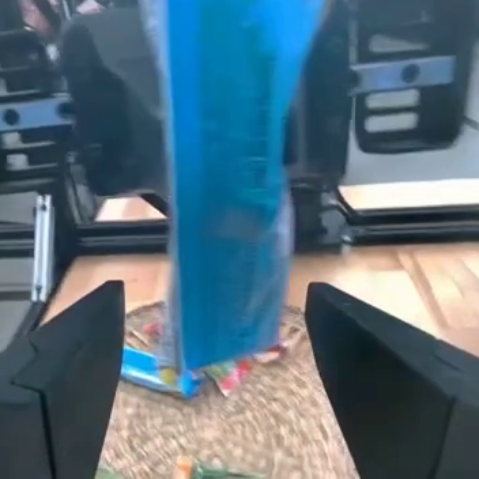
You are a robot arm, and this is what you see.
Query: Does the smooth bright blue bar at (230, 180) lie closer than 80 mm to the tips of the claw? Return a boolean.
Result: True
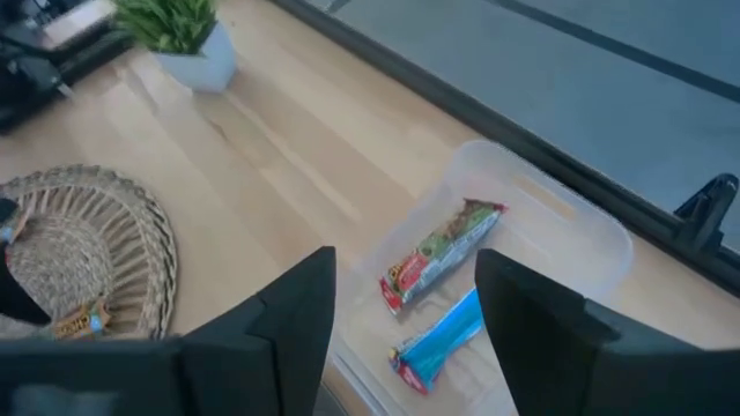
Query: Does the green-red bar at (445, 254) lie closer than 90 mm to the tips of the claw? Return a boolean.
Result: False
